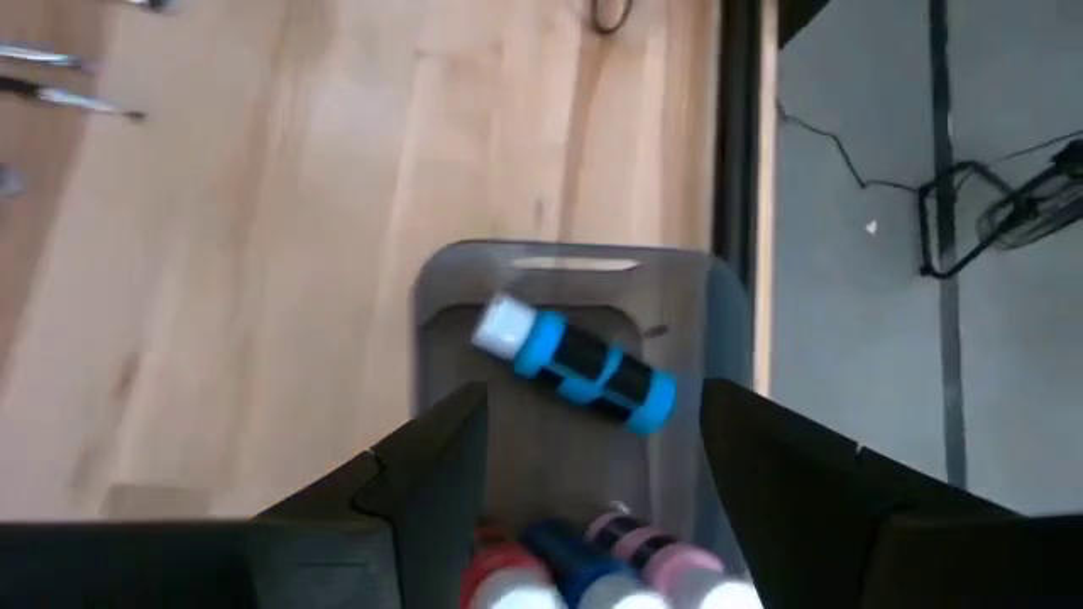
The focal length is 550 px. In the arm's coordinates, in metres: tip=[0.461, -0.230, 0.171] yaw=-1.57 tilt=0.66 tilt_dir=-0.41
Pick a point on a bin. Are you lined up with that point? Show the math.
Bin: pixel (508, 449)
Where the gripper would land if it went straight down: (468, 421)
Offset right in the image ≈ 0.021 m
Offset up in the image ≈ -0.013 m
Image right, in the arm's axes = (cos(yaw), sin(yaw)) = (cos(-1.57), sin(-1.57)) = (0.001, -1.000)
Image up, in the arm's axes = (-sin(yaw), cos(yaw)) = (1.000, 0.001)
Move = offset right × image right + offset up × image up = 0.021 × (0.001, -1.000) + (-0.013) × (1.000, 0.001) = (-0.013, -0.021) m
Goal = tip + move = (0.461, -0.230) + (-0.013, -0.021) = (0.448, -0.251) m
Length of the move = √((-0.013)² + (-0.021)²) = 0.025 m
Lined up (within 0.02 m)? 0.025 ≥ 0.02, so no
